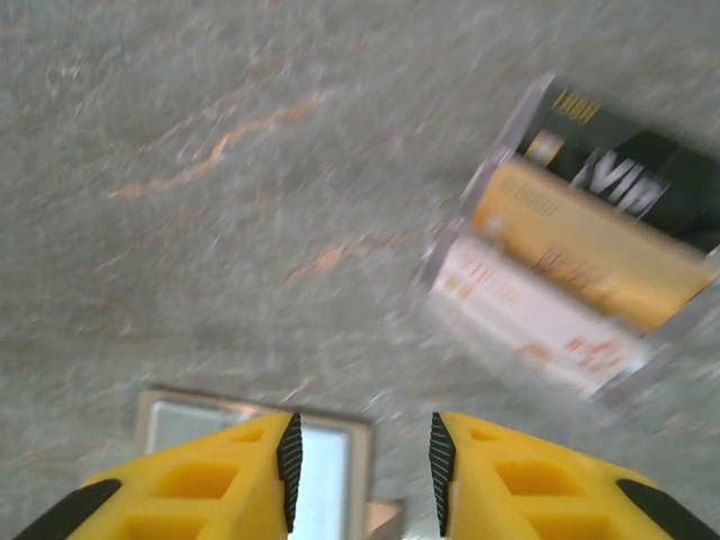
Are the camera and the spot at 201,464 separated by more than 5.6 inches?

No

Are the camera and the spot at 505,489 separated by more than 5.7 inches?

No

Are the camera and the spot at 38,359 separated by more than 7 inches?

Yes

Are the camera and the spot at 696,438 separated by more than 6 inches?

Yes

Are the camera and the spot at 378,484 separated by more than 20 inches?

No

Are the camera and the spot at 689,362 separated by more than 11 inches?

No

